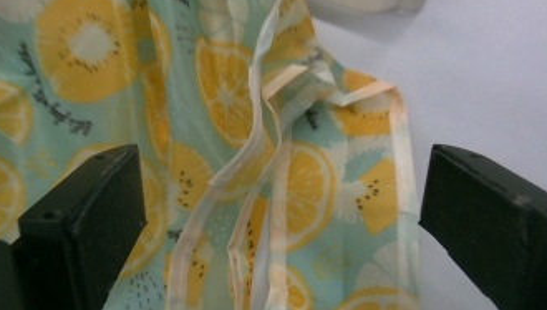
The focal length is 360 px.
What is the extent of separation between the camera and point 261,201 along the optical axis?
0.153m

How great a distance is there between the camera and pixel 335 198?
5.87 inches

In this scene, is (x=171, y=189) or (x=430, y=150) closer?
(x=171, y=189)

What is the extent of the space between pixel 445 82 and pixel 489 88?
0.020 m

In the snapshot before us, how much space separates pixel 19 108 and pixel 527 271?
0.174 metres

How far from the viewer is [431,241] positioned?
0.474 ft

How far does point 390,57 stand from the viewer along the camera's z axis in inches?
7.43

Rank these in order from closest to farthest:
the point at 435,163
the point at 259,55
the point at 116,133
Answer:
the point at 435,163, the point at 259,55, the point at 116,133

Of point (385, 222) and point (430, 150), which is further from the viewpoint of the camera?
point (430, 150)

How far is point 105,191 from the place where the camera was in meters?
0.074

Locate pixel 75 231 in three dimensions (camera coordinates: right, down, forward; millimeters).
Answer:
(-35, 14, 63)

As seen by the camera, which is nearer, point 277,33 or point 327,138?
point 277,33

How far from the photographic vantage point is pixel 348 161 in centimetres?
15.6

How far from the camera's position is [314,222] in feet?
0.487

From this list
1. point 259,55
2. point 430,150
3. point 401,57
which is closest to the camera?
point 259,55

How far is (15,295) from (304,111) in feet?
0.462

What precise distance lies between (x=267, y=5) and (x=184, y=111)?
0.183 ft

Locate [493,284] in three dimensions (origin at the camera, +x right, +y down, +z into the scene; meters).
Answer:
(0.046, 0.027, 0.076)

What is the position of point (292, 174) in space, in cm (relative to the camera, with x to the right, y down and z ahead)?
(0.8, 0.9, 16.0)

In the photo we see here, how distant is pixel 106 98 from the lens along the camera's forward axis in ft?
0.454

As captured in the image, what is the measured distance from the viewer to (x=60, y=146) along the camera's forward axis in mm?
141

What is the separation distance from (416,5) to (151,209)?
17.1 cm
